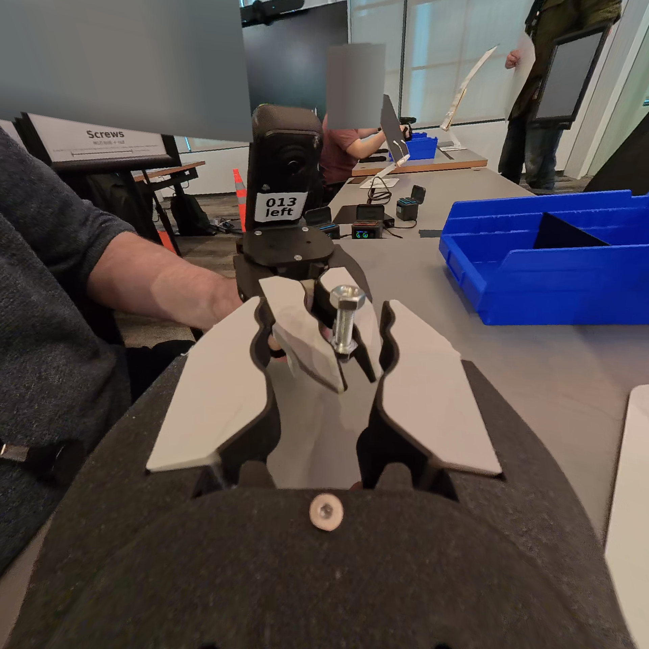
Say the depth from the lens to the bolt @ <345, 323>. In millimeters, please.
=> About 147 mm.
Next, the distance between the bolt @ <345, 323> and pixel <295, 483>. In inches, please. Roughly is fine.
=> About 6 in.
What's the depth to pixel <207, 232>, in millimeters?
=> About 3344 mm.
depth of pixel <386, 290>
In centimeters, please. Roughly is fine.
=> About 44 cm.
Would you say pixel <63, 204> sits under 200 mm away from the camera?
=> Nope.
